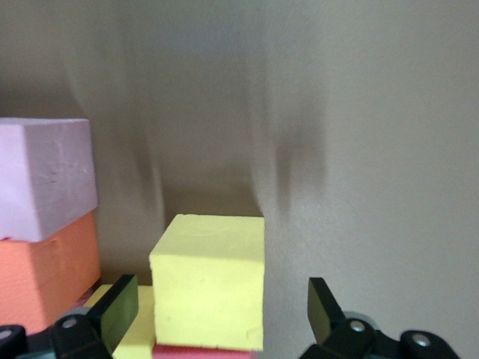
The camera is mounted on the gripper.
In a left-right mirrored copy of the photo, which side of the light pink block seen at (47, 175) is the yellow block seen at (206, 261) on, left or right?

Left.

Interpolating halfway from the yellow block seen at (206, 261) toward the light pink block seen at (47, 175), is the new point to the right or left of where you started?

Left.

